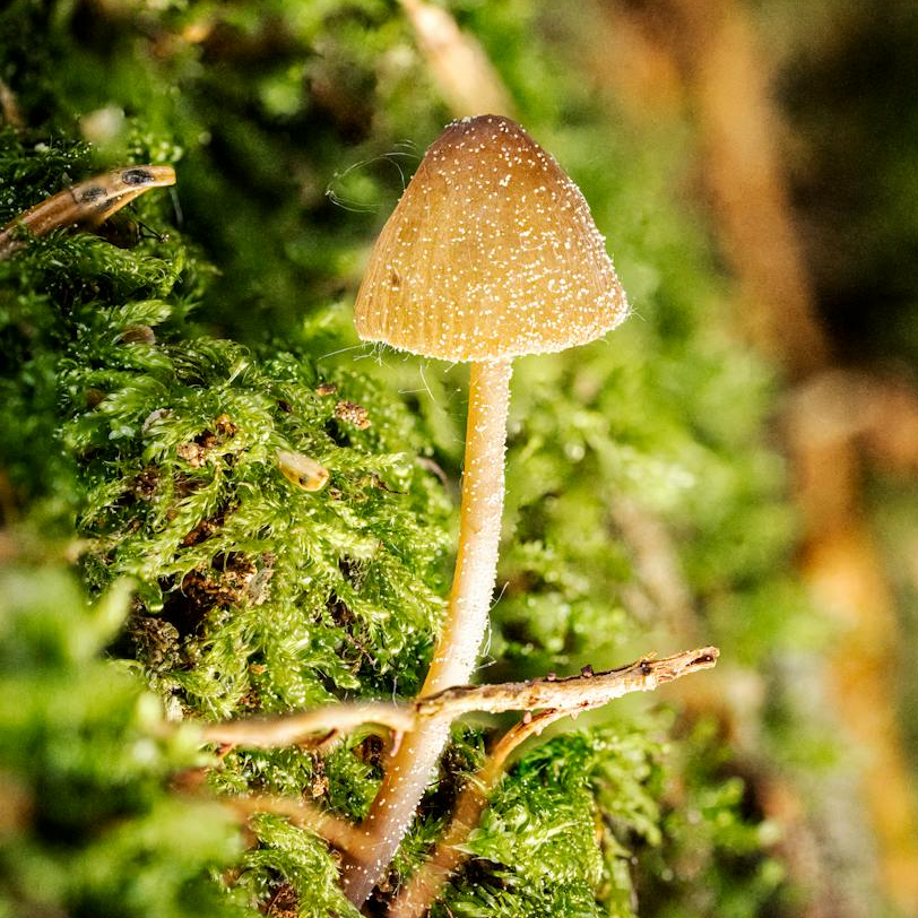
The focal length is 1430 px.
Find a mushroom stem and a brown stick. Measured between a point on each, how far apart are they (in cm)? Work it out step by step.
Mushroom stem: pixel (455, 626), depth ≈ 6.5 cm
Brown stick: pixel (468, 703), depth ≈ 6.0 cm
Gap in the image plane ≈ 0.3 cm
Depth gap = 6.5 − 6.0 = 0.5 cm
Total distance = √(gap in the image plane² + depth gap²) = √(0.3² + 0.5²) = 0.6 cm
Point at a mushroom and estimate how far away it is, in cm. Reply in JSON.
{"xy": [481, 311], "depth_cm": 6.4}
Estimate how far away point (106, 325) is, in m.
0.065
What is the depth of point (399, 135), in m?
0.090
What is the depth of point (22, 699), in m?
0.046
